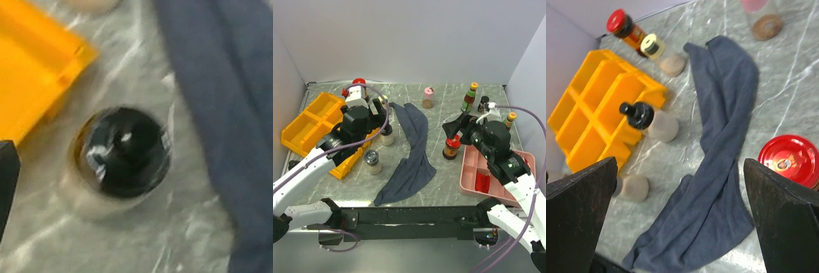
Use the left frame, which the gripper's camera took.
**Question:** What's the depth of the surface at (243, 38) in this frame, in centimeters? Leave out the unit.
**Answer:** 47.7

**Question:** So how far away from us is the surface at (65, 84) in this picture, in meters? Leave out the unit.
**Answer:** 0.356

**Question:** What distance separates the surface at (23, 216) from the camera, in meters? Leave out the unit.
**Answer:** 0.404

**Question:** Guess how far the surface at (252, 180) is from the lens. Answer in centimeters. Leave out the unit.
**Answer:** 43.6

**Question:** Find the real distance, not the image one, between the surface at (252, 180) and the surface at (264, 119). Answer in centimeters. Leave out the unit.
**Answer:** 6.0

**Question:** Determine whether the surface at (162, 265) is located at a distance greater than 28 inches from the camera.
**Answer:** no

